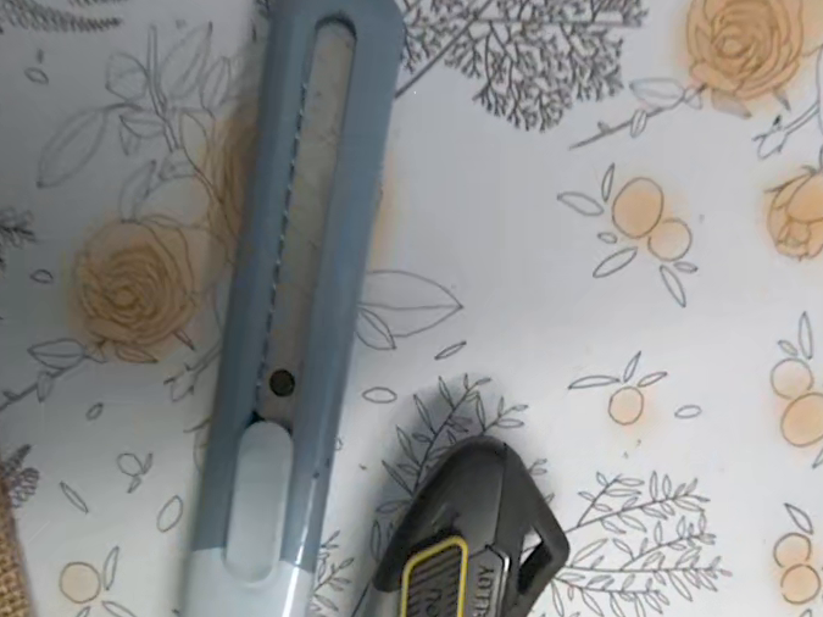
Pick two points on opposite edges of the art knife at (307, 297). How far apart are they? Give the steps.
Actual size ~ 2.7 cm
Endpoints: (232, 285), (357, 305)
Apparent size = sqrt((357 - 232)**2 + (305 - 285)**2) = 127 px
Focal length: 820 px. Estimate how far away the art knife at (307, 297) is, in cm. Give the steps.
Distance from the camera = focal length * actual size / apparent size = 820 * 2.7 / 127 = 17.4 cm
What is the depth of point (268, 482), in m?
0.175
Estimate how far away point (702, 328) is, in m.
0.191
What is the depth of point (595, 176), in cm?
18.7
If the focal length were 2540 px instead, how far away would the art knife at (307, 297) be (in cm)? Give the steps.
Distance from the camera = focal length * actual size / apparent size = 2540 * 2.7 / 127 = 54.0 cm
